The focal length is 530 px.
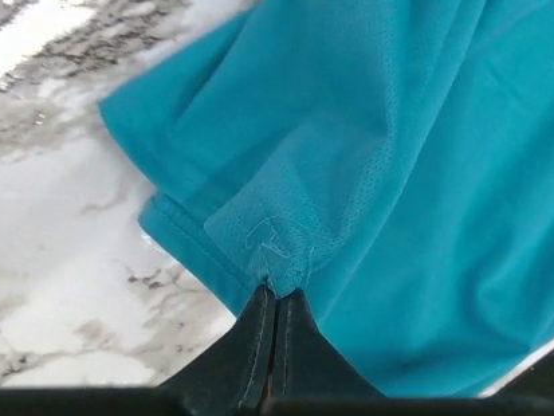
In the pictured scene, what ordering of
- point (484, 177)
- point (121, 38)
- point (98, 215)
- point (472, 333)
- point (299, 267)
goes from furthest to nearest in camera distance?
point (472, 333) > point (484, 177) > point (98, 215) > point (121, 38) > point (299, 267)

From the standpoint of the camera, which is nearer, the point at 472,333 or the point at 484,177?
the point at 484,177

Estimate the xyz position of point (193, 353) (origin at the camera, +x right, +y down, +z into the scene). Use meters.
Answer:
(-0.042, 0.074, 0.267)

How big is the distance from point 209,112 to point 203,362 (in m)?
0.137

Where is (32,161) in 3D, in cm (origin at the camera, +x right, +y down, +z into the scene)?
(-9.7, -1.8, 21.5)

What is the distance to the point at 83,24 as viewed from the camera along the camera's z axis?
0.655 ft

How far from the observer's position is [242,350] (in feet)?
0.315

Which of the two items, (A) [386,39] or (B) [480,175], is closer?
(A) [386,39]

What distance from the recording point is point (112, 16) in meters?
0.201

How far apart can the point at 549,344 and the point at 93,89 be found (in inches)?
11.76

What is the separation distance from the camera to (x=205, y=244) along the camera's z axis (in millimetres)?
220

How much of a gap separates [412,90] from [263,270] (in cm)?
8.0

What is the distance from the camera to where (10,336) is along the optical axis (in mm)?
243

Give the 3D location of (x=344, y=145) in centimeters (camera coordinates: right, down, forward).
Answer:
(2.2, -2.0, 16.9)

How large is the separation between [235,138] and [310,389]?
0.489 feet

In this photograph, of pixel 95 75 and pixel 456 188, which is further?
pixel 456 188

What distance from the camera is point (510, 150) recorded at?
0.822ft

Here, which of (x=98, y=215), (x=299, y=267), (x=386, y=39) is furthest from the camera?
(x=98, y=215)

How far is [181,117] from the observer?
0.693ft

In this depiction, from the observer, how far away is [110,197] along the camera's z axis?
22.7 cm

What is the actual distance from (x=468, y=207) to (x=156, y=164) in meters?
0.148

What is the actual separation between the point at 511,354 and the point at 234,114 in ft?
0.642

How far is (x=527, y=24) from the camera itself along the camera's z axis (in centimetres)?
23.1
